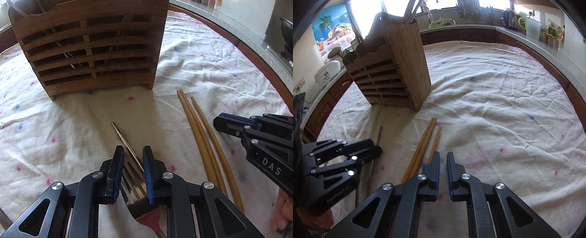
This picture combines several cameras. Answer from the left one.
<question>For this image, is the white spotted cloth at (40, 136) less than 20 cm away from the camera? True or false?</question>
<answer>True.</answer>
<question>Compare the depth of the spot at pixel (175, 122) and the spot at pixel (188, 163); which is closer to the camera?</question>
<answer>The spot at pixel (188, 163).</answer>
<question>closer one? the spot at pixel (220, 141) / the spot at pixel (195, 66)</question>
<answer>The spot at pixel (220, 141).</answer>
